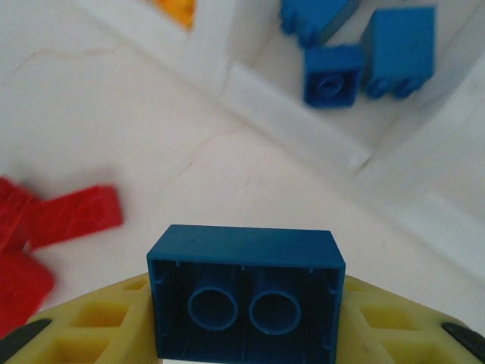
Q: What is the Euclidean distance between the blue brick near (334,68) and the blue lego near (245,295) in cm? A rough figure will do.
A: 13
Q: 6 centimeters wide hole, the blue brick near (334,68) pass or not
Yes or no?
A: Yes
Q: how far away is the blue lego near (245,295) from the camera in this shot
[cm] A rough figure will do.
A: 8
